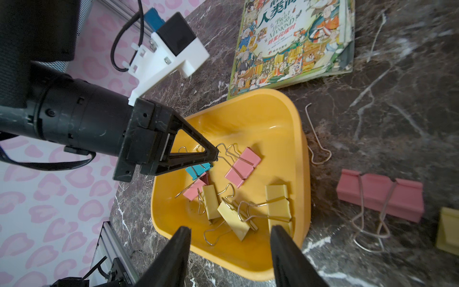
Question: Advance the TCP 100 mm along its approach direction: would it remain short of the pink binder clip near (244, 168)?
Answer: yes

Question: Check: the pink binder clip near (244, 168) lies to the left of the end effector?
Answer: no

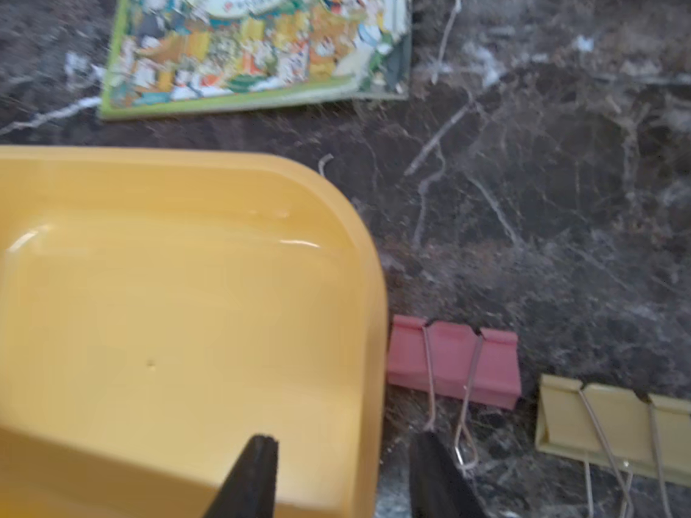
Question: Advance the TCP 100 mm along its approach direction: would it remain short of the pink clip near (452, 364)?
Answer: no

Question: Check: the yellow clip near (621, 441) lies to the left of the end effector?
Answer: no

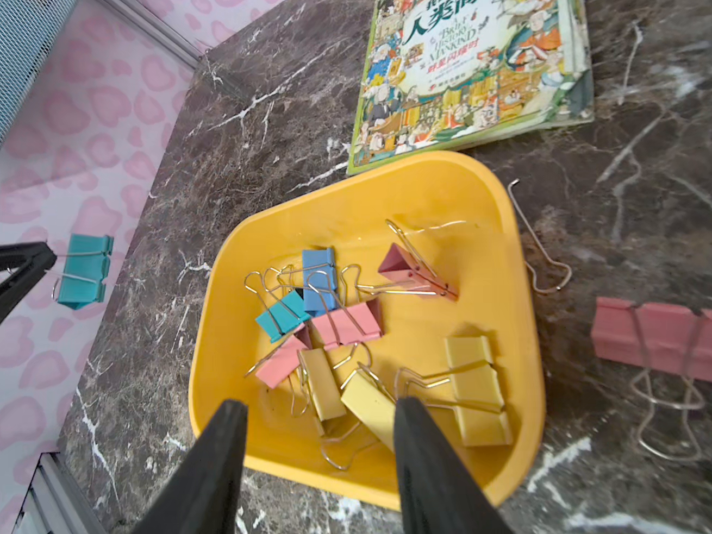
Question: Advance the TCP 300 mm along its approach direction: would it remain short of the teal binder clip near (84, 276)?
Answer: no

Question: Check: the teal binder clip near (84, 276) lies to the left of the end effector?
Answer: yes

